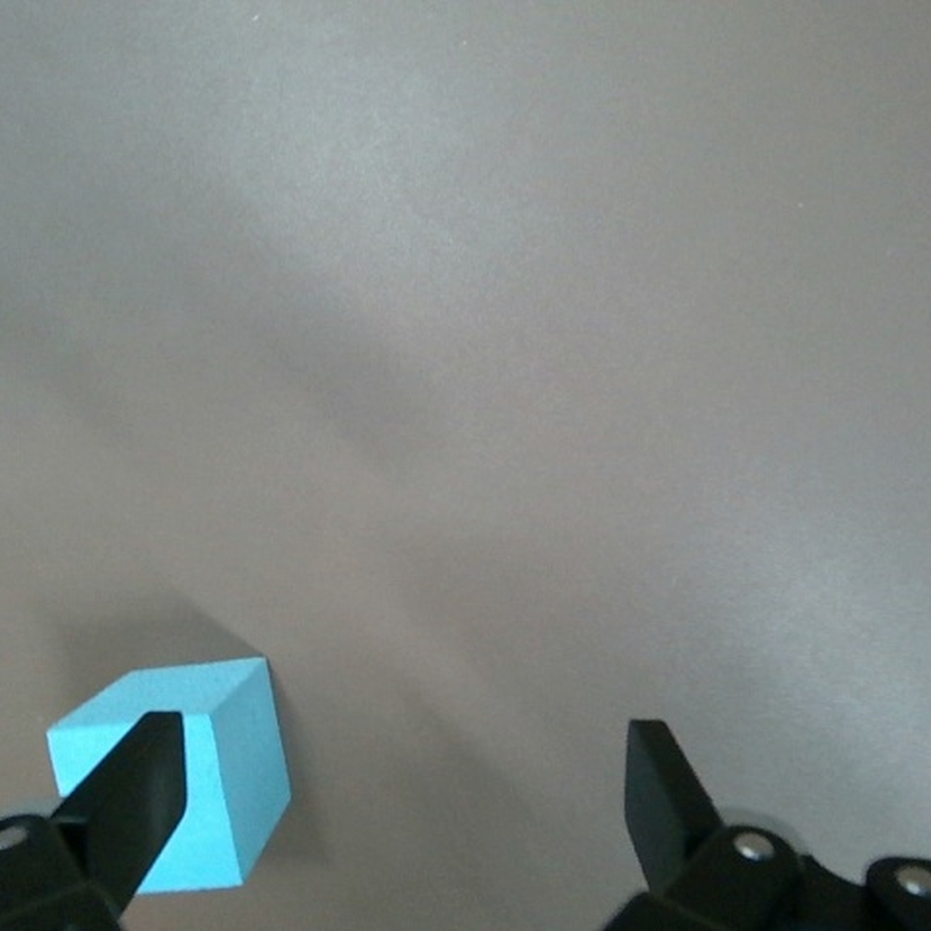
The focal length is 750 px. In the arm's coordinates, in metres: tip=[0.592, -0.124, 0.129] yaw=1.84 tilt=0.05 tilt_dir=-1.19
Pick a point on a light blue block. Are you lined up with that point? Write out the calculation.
Light blue block: at (225, 703)
Going straight down, the gripper lands at: (446, 599)
Gap right in the image: about -0.075 m
Gap up in the image: about -0.026 m
Image right, in the arm's axes = (cos(yaw), sin(yaw)) = (cos(1.84), sin(1.84)) = (-0.266, 0.964)
Image up, in the arm's axes = (-sin(yaw), cos(yaw)) = (-0.964, -0.266)
Move = gap right * image right + gap up * image up = -0.075 * (-0.266, 0.964) + (-0.026) * (-0.964, -0.266) = (0.045, -0.065) m
New position = tip + move = (0.592, -0.124) + (0.045, -0.065) = (0.637, -0.189) m
Length of the move = sqrt(0.045^2 + (-0.065)^2) = 0.079 m
Lined up (within 0.02 m)? 0.079 >= 0.02, so no
